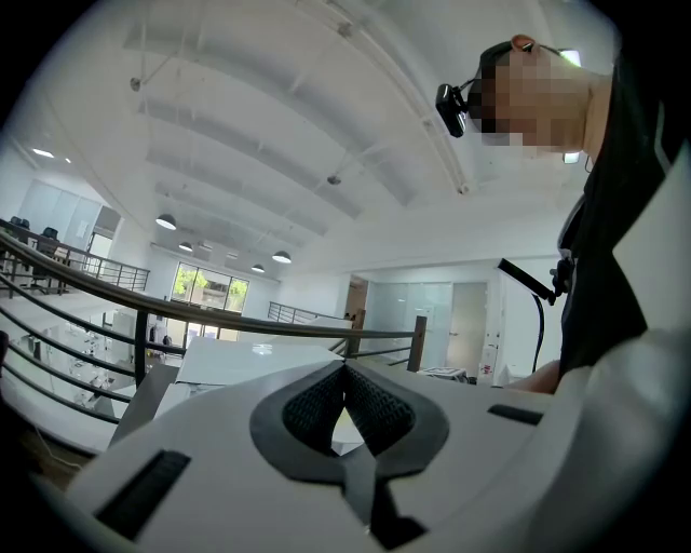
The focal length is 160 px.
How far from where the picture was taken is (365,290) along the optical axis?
5.99 metres

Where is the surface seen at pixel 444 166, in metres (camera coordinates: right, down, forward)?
(1.526, -1.730, 2.019)

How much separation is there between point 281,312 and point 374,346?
12.306 feet

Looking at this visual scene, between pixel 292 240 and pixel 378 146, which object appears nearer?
pixel 378 146

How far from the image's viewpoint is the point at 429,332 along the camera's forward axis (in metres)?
4.27

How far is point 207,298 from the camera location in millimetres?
5546

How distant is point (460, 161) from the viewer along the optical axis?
6.228 ft

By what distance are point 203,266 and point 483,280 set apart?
370.91 inches

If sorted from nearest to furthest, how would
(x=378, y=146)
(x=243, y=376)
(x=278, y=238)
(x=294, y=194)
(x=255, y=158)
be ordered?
1. (x=243, y=376)
2. (x=378, y=146)
3. (x=255, y=158)
4. (x=294, y=194)
5. (x=278, y=238)

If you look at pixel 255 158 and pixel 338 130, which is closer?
pixel 338 130

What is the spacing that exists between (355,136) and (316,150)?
83.4 cm

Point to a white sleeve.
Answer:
(659,271)

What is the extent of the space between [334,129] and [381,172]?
1155mm

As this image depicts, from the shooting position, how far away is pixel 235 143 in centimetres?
228.5

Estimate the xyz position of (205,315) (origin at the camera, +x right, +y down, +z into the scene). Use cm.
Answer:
(-76.1, 20.5, 71.6)

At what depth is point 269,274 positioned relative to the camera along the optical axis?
6747 millimetres

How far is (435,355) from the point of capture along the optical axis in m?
3.95

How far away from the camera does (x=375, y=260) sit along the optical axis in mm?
3644
